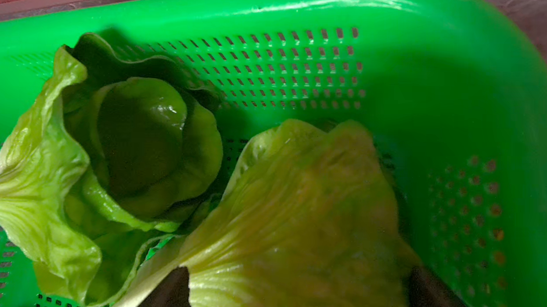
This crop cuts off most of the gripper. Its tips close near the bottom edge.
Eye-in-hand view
Distance from the claw tips to the green perforated plastic basket seen at <448, 66> is estimated at 3.8 inches.
